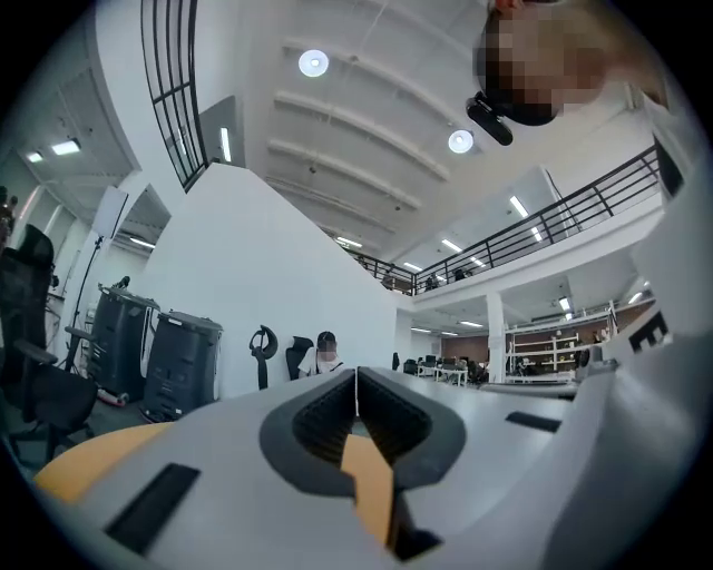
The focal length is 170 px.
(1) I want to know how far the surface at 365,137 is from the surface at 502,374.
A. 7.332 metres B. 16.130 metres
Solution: A
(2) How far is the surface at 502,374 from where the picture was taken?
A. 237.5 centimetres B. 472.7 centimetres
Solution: A
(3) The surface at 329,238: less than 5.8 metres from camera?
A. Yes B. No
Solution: A
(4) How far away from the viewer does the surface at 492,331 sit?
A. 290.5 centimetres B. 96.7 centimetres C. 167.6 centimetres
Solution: A
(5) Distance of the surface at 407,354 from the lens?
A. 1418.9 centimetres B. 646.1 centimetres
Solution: B
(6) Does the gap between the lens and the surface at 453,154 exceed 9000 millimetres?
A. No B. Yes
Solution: A
